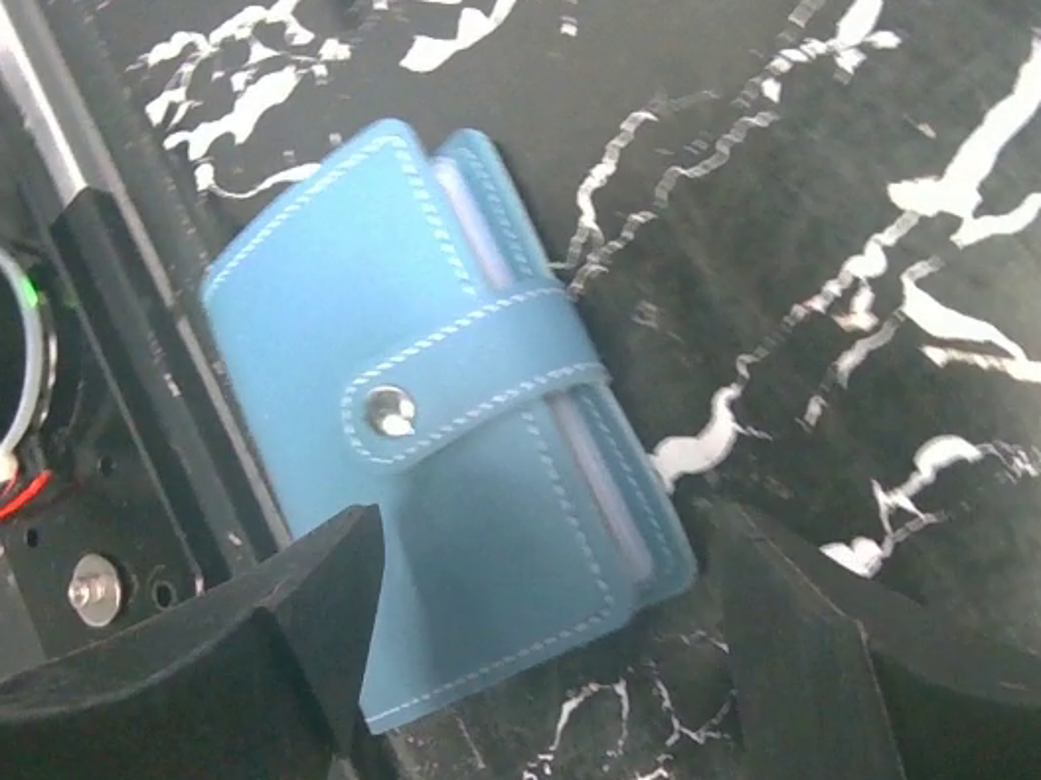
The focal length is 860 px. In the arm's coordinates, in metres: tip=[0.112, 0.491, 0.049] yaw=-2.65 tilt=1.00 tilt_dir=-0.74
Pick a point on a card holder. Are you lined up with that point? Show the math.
Card holder: pixel (413, 370)
Spot straight below the gripper: (516, 514)
Gap right in the picture ≈ -0.019 m
Gap up in the picture ≈ 0.025 m
Picture right, in the arm's axes = (cos(yaw), sin(yaw)) = (cos(-2.65), sin(-2.65)) = (-0.882, -0.472)
Picture up, in the arm's axes = (-sin(yaw), cos(yaw)) = (0.472, -0.882)
Move = gap right × picture right + gap up × picture up = -0.019 × (-0.882, -0.472) + 0.025 × (0.472, -0.882) = (0.029, -0.013) m
New position = tip + move = (0.112, 0.491) + (0.029, -0.013) = (0.141, 0.478) m
Distance to move = √(0.029² + (-0.013)²) = 0.032 m
Lined up (within 0.02 m)? 0.032 ≥ 0.02, so no
